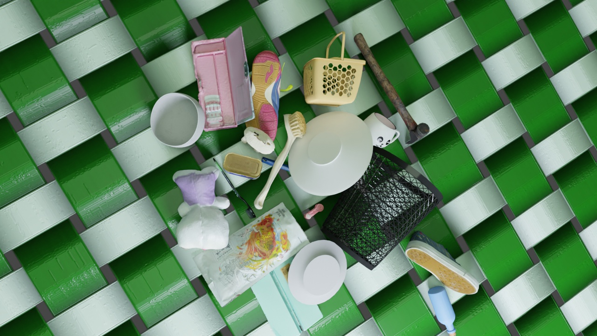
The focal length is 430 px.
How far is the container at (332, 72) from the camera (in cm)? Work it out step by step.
Opposite edges: (338, 33), (338, 106)
Physical span across the line of sight ≈ 18.3 cm
Apparent span = 106 - 33 = 73 px
Depth = focal length · physical span / apparent span = 430 · 18.3 / 73 = 107.8 cm
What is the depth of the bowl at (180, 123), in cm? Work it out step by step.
Opposite edges: (177, 92), (177, 147)
Physical span across the line of sight ≈ 13.7 cm
Apparent span = 147 - 92 = 55 px
Depth = focal length · physical span / apparent span = 430 · 13.7 / 55 = 107.1 cm
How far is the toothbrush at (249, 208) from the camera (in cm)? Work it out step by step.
Opposite edges: (214, 159), (252, 219)
Physical span across the line of sight ≈ 18.2 cm
Apparent span = √((252 - 214)² + (219 - 159)²) = 71 px
Depth = focal length · physical span / apparent span = 430 · 18.2 / 71 = 110.2 cm
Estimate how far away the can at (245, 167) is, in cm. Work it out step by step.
Opposite edges: (223, 161), (261, 171)
Physical span across the line of sight ≈ 9.8 cm
Apparent span = √((261 - 223)² + (171 - 161)²) = 39 px
Depth = focal length · physical span / apparent span = 430 · 9.8 / 39 = 108.1 cm
